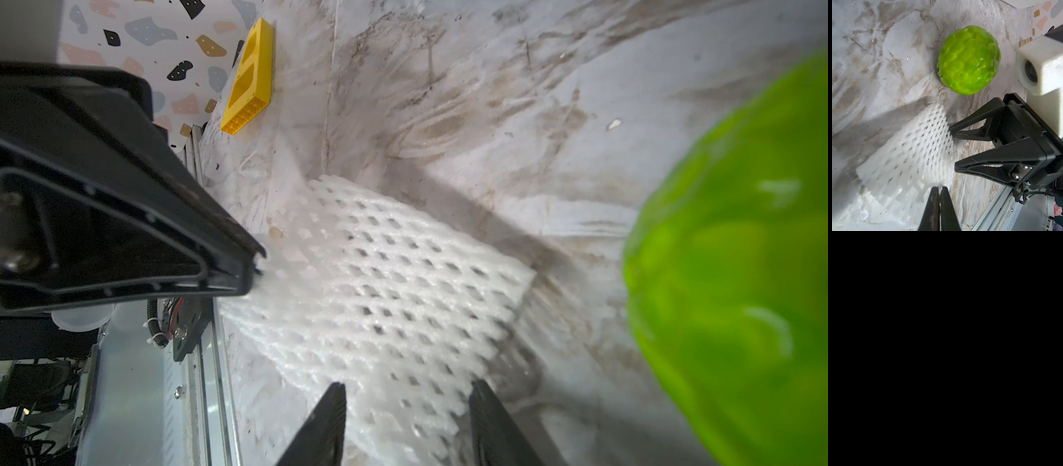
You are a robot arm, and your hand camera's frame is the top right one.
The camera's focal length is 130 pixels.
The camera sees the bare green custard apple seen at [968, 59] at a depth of 134 mm.
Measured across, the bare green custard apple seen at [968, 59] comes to 68 mm.
